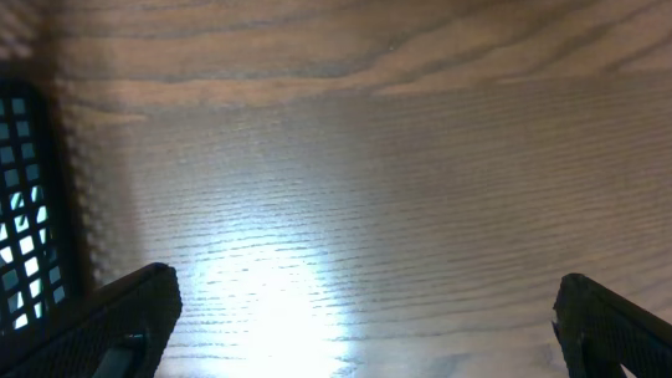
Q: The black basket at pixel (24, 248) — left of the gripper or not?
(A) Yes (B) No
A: (A)
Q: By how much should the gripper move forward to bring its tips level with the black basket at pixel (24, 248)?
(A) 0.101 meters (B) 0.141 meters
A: (A)
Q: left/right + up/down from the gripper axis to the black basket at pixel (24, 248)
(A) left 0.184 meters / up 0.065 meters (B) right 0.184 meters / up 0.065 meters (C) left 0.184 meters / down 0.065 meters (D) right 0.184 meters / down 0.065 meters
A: (C)
